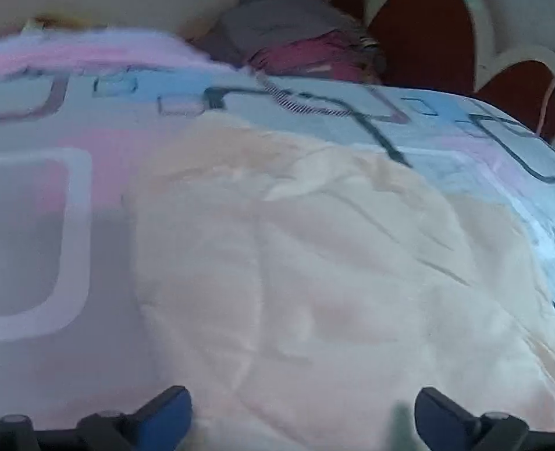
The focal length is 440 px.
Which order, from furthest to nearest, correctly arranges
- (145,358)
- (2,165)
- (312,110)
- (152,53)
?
(152,53)
(312,110)
(2,165)
(145,358)

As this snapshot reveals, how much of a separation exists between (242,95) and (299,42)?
94.5cm

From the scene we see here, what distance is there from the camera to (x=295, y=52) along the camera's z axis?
141.6cm

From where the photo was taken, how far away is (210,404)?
0.493 ft

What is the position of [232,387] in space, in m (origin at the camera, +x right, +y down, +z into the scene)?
(-0.018, 0.060, 0.154)

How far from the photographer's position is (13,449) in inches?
2.94

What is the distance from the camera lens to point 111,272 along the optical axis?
0.945 feet

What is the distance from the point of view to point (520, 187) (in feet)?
1.98

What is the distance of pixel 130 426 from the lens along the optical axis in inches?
3.77

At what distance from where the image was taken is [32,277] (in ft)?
0.87

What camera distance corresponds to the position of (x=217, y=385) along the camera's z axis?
15.5cm

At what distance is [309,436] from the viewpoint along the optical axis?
13.7cm

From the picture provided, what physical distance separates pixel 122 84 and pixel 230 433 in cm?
55.0

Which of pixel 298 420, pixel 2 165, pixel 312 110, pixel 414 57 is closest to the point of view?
pixel 298 420

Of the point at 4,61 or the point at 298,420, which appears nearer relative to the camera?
the point at 298,420

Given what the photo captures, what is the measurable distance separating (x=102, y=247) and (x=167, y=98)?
1.012ft

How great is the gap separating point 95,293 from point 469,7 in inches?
58.52

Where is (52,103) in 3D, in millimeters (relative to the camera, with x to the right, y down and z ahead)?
(-287, -164, 486)

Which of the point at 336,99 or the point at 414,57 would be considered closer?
the point at 336,99

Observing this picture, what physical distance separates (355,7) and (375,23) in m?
0.18

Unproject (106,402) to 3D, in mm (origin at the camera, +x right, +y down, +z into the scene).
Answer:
(-97, 94, 211)

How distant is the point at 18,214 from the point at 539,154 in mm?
906

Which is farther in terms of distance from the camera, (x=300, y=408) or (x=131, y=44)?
(x=131, y=44)
